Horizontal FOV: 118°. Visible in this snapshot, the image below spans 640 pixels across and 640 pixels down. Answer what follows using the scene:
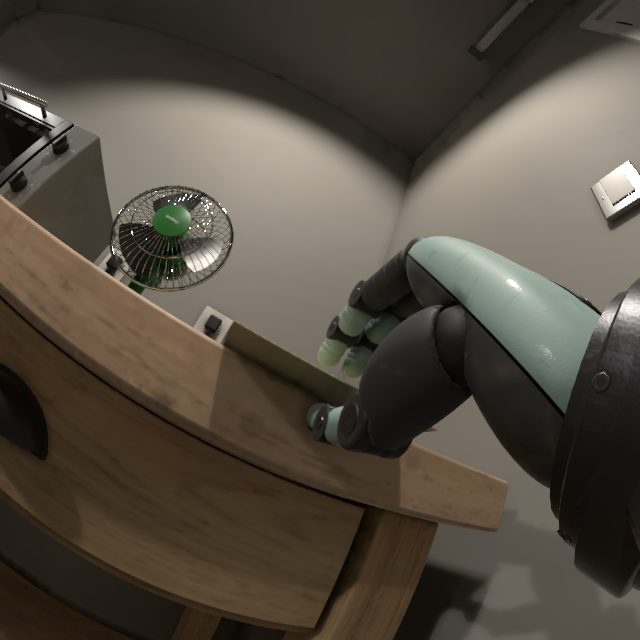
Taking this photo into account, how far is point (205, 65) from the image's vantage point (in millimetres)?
1192

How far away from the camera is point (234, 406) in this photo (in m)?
0.159

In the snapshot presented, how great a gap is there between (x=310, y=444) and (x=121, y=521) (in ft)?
0.472

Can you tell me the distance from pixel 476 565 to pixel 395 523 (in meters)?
0.142

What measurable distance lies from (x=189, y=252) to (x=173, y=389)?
0.489m

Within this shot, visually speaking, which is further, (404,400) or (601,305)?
(601,305)

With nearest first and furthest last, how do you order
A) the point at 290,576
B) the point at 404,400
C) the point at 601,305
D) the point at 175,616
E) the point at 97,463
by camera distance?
the point at 404,400, the point at 97,463, the point at 290,576, the point at 601,305, the point at 175,616

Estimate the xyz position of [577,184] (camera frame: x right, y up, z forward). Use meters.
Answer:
(0.425, 0.224, 0.356)

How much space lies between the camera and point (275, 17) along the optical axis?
1054 millimetres

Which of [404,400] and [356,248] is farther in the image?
[356,248]

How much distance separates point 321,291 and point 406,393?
901 millimetres

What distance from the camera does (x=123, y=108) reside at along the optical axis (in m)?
0.900

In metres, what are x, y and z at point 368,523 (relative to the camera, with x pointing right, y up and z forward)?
(0.041, -0.170, 0.220)

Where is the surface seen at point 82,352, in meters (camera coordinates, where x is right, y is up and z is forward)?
(-0.127, -0.017, 0.133)

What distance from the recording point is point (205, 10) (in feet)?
3.437

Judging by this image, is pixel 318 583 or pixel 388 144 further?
pixel 388 144

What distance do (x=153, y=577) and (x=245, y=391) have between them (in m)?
0.158

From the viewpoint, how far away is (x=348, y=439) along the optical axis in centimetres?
9.9

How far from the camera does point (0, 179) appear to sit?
28.0 cm

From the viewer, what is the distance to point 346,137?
136.4 centimetres

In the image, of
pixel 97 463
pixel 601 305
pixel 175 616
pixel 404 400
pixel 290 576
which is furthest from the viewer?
pixel 175 616

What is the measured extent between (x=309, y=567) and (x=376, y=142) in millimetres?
1736

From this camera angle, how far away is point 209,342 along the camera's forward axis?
0.544 ft
